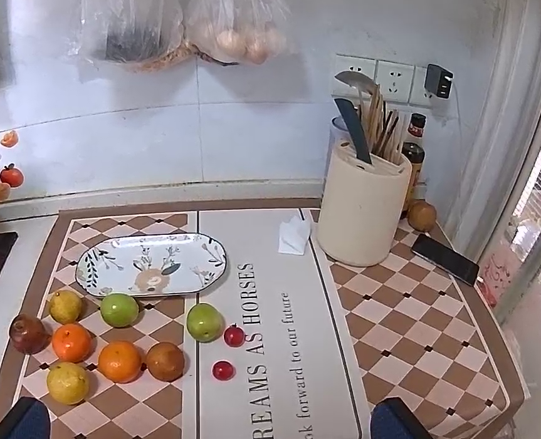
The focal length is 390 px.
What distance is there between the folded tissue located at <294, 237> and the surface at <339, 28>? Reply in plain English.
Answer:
Straight line: 0.428 m.
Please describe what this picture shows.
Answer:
The picture shows a table against a tiled wall, with assorted fruit, a floral-patterned plate, a container of utensils and a dark phone on a patterned covering.
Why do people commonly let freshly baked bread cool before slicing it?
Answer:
Cooling allows the crumb to set, so that the bread slices cleanly.
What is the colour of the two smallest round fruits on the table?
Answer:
Dark red
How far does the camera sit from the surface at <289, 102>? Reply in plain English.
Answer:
It's roughly 0.768 m from the lens.
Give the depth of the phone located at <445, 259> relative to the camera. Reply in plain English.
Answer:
I'd estimate 0.765 m.
